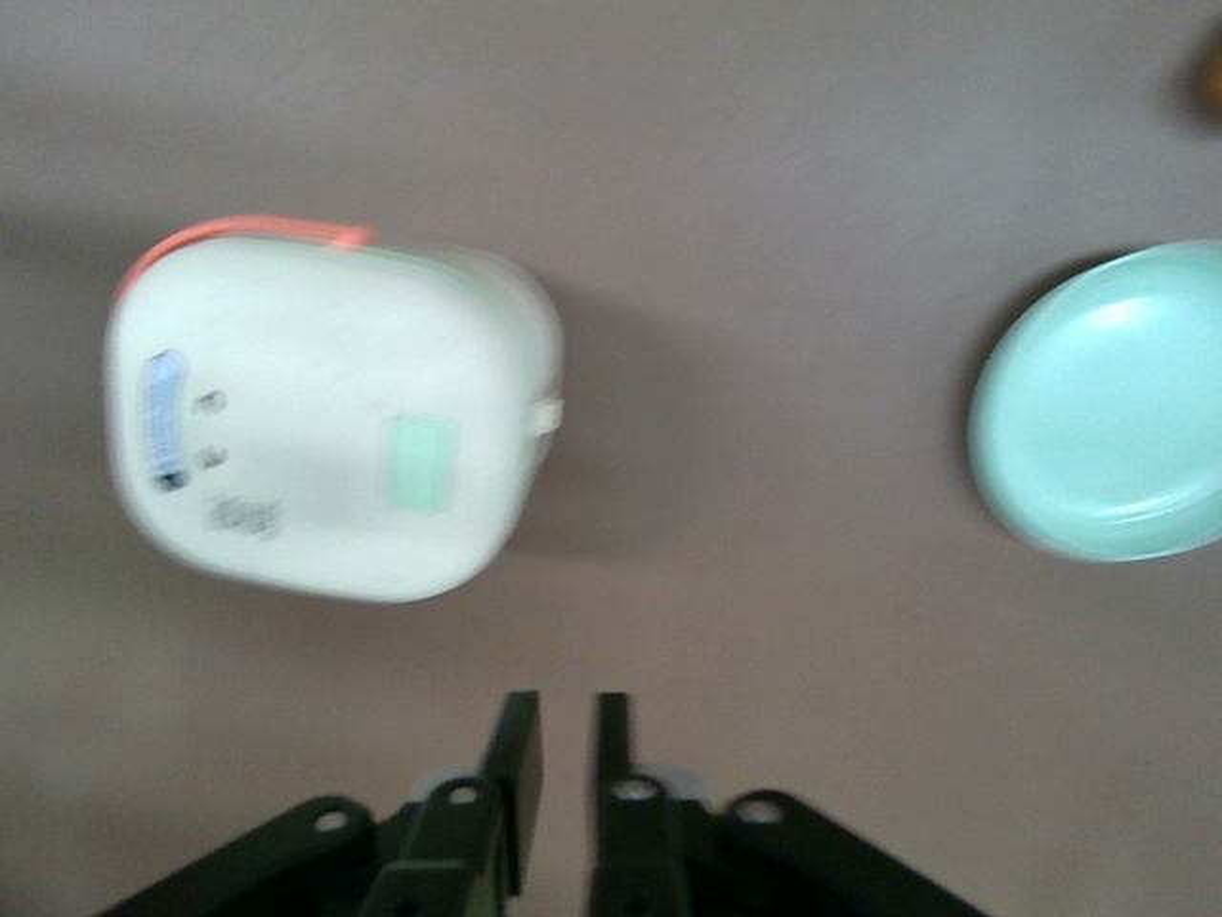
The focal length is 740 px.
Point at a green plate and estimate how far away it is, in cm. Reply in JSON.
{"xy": [1096, 405], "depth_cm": 46.6}
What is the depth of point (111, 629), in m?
0.576
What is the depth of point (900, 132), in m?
0.436
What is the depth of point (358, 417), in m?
0.323
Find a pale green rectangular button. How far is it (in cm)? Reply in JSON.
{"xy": [422, 440], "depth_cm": 32.6}
